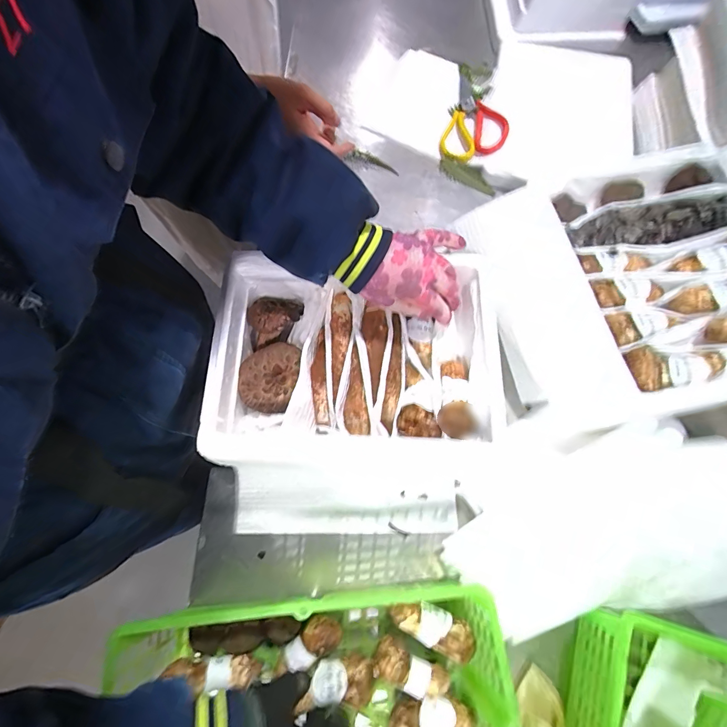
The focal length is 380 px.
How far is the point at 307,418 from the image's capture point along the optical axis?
0.436 metres

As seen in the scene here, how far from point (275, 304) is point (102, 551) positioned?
1.026 ft

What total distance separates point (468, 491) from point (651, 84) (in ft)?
2.489

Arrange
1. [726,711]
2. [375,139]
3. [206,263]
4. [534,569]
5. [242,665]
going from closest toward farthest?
[726,711] < [242,665] < [534,569] < [375,139] < [206,263]

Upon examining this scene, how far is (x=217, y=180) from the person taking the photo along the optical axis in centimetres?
32.6

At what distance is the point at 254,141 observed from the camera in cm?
31.5

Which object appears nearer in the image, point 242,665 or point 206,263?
point 242,665

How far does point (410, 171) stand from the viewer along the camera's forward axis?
61.0 centimetres

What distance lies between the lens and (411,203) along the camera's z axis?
60.4 cm

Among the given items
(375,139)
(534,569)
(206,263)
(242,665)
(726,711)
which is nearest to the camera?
(726,711)

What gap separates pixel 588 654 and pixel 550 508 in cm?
14.0

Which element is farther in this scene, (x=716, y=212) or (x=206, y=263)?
(x=206, y=263)

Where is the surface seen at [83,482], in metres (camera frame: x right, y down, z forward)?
(-0.201, 0.085, 0.269)

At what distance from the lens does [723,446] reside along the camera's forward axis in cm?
43.9

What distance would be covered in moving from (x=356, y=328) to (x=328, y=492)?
20.0cm

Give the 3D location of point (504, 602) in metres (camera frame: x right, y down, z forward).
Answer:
(0.154, 0.261, 0.413)

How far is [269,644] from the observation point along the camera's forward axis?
41.3cm

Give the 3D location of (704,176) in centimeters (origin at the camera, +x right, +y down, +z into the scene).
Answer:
(38.4, -21.1, 42.5)

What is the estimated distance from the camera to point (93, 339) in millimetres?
272

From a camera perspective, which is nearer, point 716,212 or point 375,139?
point 716,212

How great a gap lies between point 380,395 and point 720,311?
35.9 cm

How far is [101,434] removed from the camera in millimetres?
280

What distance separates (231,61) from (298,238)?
14.6cm
